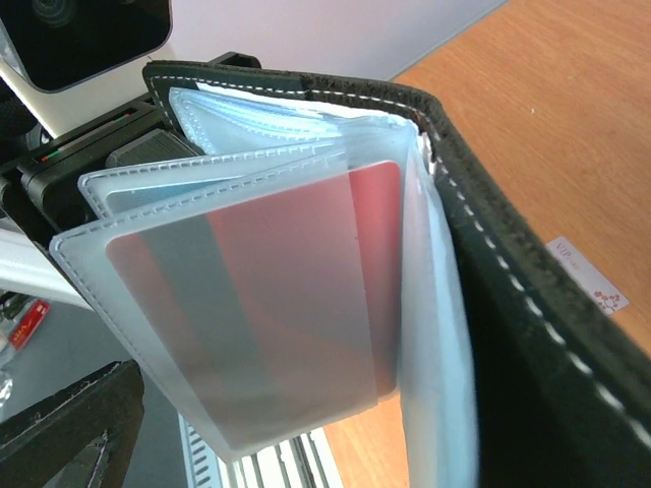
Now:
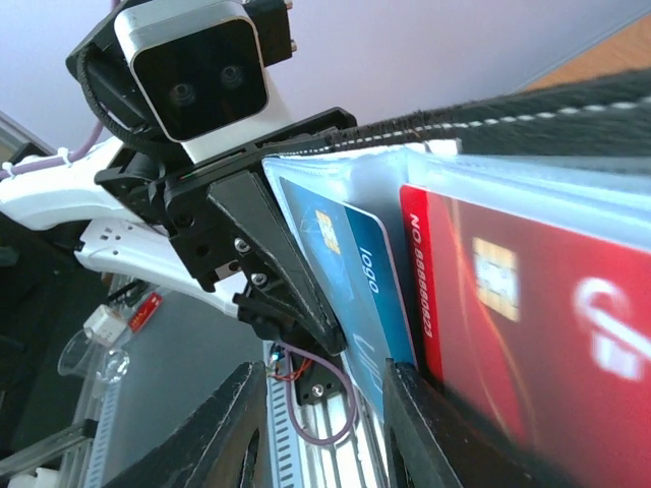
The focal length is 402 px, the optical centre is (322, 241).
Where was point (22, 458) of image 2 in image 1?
out of view
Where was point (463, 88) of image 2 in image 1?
[365, 58]
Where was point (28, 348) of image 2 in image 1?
out of view
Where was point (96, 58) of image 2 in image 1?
out of view
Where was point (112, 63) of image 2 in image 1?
out of view
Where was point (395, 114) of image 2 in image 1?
hidden
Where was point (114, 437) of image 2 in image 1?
out of view
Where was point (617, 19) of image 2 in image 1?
out of view
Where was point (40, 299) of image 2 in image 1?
out of view
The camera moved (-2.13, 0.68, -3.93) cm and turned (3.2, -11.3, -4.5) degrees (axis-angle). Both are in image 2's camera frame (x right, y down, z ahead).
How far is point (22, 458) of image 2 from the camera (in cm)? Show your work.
In image 1: out of view, so can't triangulate
Estimated depth ≈ 76.3 cm
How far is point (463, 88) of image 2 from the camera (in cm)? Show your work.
In image 1: (365, 58)
Lens distortion: small
Corrected for the turn = (365, 58) rotated by (-3.2, 11.3, 4.5) degrees = (460, 84)
Parallax in y = 84 - 88 = -4 px, too small to triangulate
Estimated depth ≈ 69.1 cm
